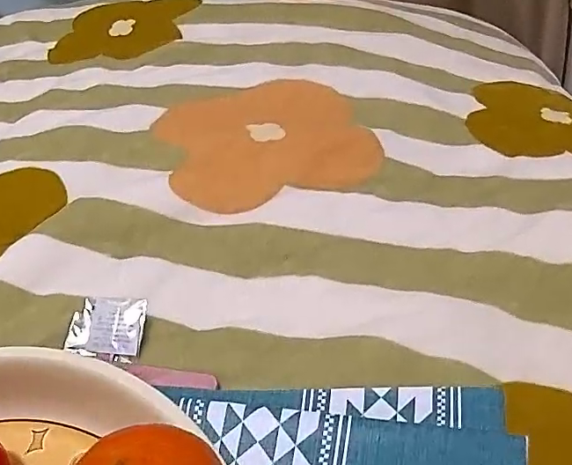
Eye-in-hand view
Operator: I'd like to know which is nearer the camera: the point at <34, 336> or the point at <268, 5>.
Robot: point at <34, 336>
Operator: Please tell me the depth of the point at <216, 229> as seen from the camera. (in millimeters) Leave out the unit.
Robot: 563
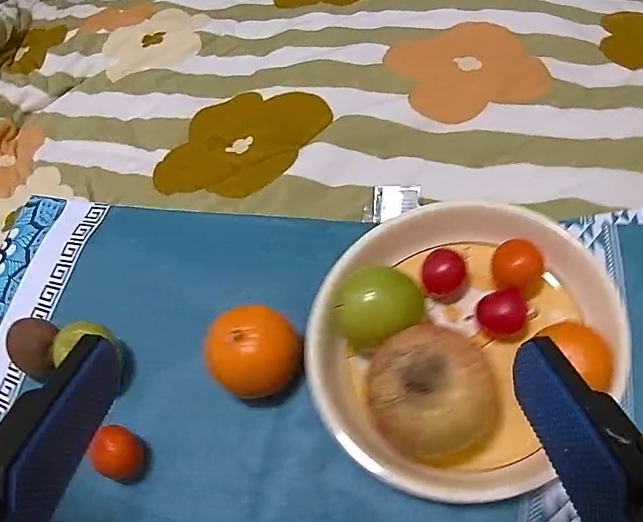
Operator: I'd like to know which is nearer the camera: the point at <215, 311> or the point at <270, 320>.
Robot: point at <270, 320>
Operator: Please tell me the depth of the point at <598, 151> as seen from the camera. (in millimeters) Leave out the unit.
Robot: 573
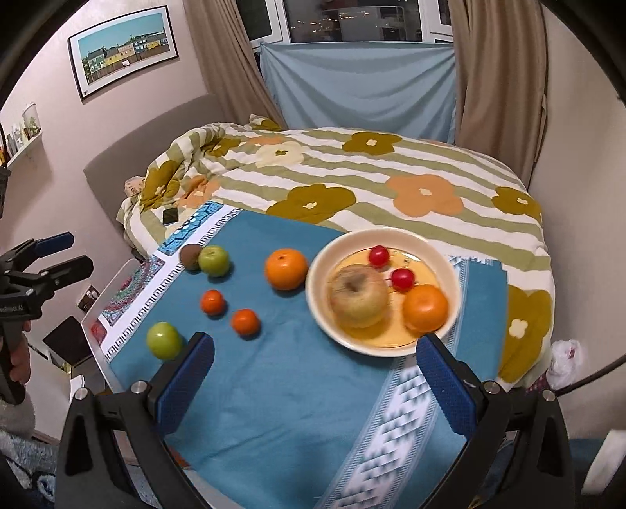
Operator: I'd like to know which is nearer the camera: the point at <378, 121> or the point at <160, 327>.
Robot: point at <160, 327>
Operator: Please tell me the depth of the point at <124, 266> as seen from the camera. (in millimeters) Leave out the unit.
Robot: 386
